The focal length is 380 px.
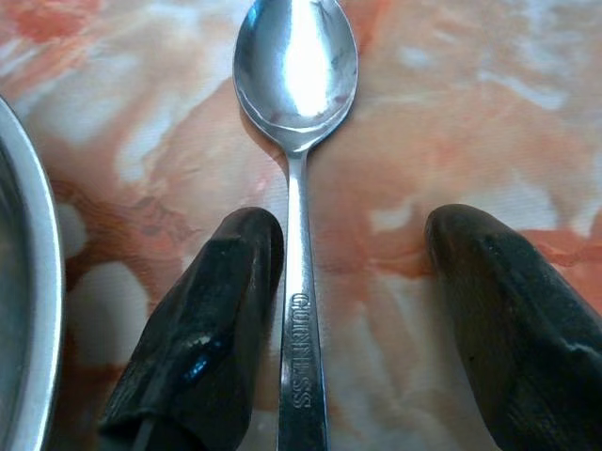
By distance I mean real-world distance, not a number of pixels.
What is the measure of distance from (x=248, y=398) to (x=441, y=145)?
0.094 meters

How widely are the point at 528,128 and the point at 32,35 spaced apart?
177 millimetres

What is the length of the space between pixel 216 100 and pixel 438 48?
8.1 centimetres

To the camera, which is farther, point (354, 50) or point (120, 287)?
point (354, 50)

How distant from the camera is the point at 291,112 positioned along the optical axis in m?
0.108

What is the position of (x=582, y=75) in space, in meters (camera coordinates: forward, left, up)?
(0.126, -0.097, 0.050)

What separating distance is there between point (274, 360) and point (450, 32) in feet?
0.415

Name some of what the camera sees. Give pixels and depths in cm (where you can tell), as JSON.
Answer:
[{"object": "plate", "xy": [24, 282]}, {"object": "spoon", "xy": [295, 141], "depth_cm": 10.3}]

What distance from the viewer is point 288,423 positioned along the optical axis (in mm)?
70

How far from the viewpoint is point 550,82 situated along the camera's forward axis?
0.417ft

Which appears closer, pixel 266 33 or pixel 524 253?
pixel 524 253

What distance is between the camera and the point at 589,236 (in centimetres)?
10.3

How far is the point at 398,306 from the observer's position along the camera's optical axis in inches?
3.77

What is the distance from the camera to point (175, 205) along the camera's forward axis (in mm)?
108

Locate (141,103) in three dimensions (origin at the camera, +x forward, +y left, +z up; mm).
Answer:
(125, 52, 40)

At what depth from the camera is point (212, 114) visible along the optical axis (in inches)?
4.89

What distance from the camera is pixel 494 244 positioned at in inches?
2.71

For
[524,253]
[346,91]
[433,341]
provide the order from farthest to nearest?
[346,91] > [433,341] > [524,253]
